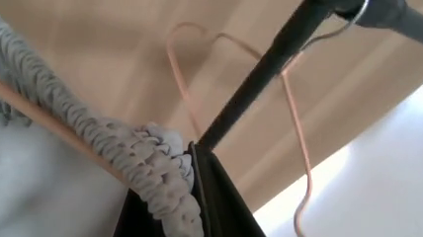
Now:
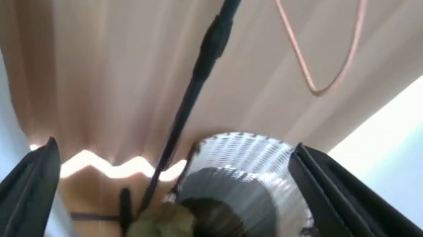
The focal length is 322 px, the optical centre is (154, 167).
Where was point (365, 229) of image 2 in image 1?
on the gripper
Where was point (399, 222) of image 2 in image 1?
on the gripper
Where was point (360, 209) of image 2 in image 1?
on the gripper
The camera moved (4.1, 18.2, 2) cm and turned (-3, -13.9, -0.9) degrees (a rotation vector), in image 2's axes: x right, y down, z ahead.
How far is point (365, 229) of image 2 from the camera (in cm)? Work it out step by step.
Match in image 1: it moves with the camera, so can't triangulate
Depth: about 10.0 cm
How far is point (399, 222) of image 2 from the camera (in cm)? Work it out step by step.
Match in image 1: it moves with the camera, so can't triangulate
Depth: about 10.0 cm
